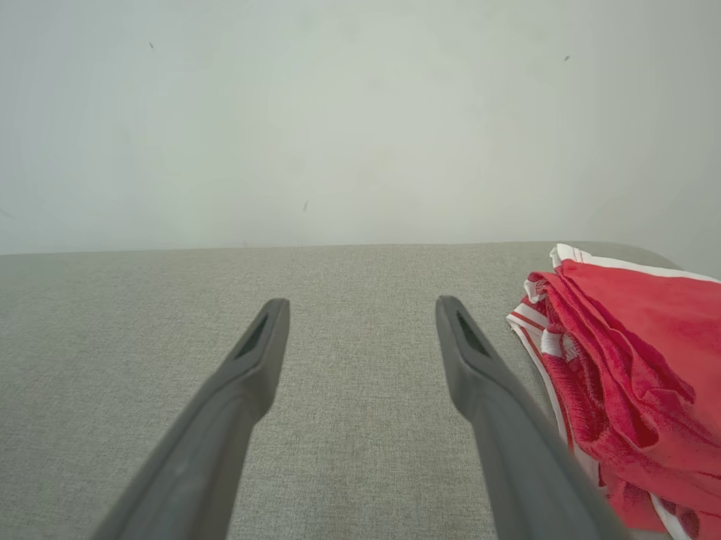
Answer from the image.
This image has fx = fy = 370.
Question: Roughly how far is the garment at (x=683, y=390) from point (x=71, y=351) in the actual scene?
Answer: 16.5in.

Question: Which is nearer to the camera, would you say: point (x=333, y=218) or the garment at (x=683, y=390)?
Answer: The garment at (x=683, y=390).

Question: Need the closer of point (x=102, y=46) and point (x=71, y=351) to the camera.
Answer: Point (x=71, y=351).

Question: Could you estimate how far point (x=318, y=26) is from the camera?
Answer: 20.1in.

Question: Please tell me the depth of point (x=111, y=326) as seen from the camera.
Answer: 13.3in.

